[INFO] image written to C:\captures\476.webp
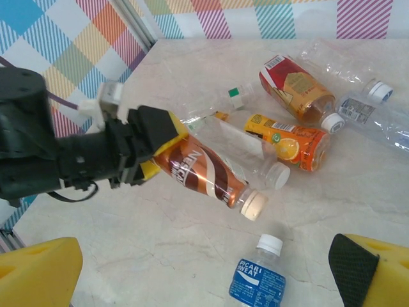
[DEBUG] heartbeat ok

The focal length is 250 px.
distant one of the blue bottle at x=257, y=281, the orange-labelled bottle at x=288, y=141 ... orange-labelled bottle
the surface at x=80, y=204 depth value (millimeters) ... 580
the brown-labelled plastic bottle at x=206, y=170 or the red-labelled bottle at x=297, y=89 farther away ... red-labelled bottle
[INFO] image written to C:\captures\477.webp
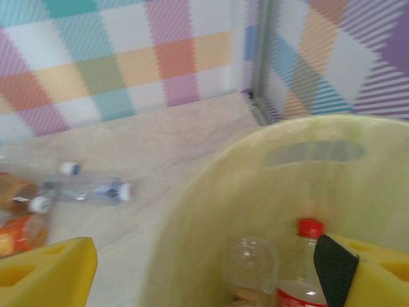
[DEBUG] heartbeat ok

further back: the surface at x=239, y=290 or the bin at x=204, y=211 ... surface at x=239, y=290
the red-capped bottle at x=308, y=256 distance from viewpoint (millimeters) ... 286
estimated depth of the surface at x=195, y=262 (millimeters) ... 198
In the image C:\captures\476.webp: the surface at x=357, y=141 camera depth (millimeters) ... 396
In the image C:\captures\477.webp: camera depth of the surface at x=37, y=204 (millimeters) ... 459
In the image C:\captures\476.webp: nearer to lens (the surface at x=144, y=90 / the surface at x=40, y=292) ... surface at x=40, y=292
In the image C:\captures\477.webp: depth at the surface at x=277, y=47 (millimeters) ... 572
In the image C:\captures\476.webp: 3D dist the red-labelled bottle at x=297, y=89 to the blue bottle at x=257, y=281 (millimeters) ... 300
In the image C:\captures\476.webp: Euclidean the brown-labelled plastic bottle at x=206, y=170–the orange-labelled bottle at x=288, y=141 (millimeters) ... 162
